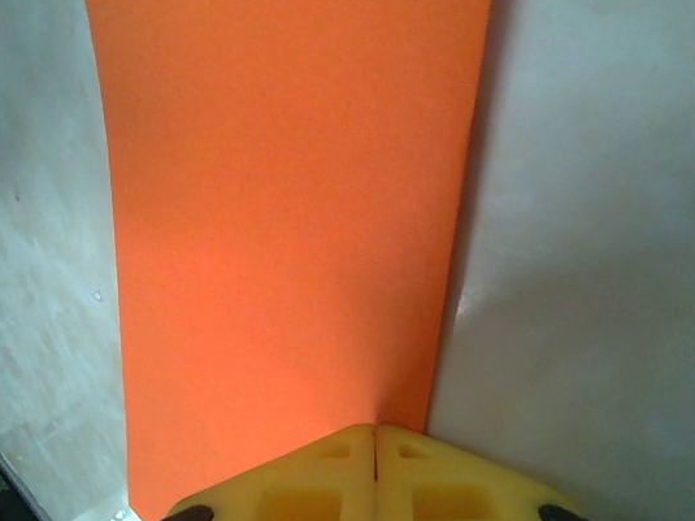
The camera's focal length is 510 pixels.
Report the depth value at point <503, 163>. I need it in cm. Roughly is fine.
6 centimeters
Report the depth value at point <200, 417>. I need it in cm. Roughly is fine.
13 centimeters
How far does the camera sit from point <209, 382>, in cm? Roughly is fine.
13 centimeters
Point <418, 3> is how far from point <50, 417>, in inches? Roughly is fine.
10 inches
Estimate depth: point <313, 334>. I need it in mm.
97 millimeters
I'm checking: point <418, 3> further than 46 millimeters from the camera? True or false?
true
